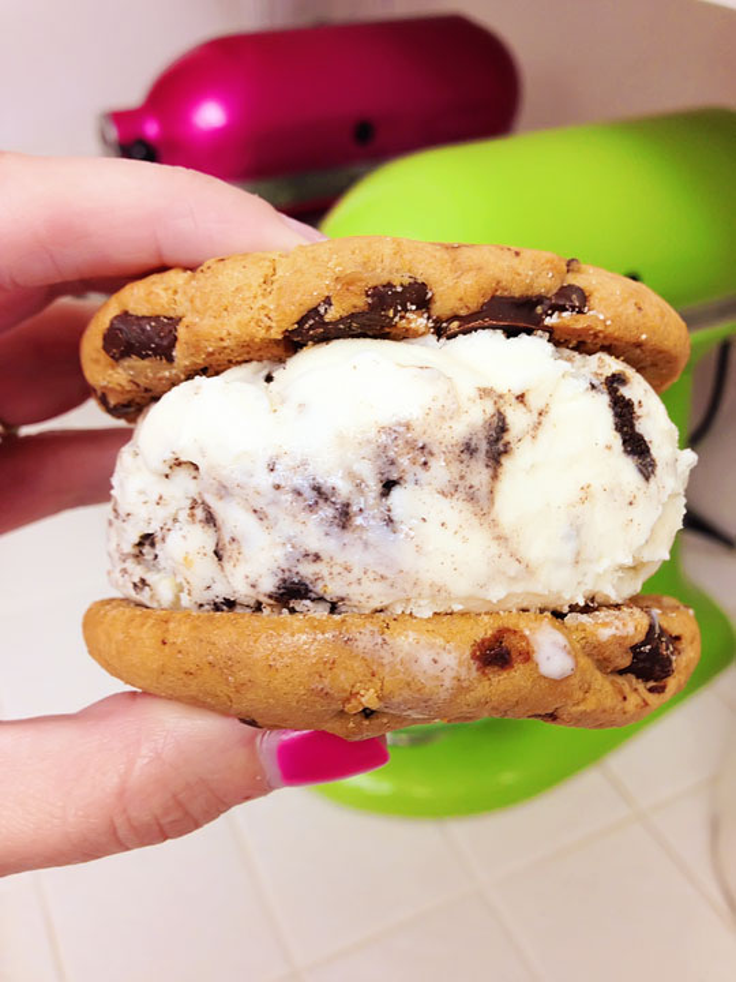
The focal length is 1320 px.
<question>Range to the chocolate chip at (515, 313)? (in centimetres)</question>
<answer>Roughly 18.1 centimetres</answer>
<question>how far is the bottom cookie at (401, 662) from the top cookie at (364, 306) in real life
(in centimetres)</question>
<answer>Roughly 4.7 centimetres</answer>
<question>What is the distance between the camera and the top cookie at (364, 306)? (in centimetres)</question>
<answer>Roughly 17.5 centimetres</answer>
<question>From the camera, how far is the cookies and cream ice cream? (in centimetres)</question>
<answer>Roughly 17.3 centimetres</answer>
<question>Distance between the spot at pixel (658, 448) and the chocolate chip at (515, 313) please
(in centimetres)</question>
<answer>Roughly 2.9 centimetres</answer>
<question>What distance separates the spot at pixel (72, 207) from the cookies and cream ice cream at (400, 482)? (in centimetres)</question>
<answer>Roughly 8.0 centimetres</answer>
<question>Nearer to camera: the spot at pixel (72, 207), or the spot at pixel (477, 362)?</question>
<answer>The spot at pixel (477, 362)</answer>
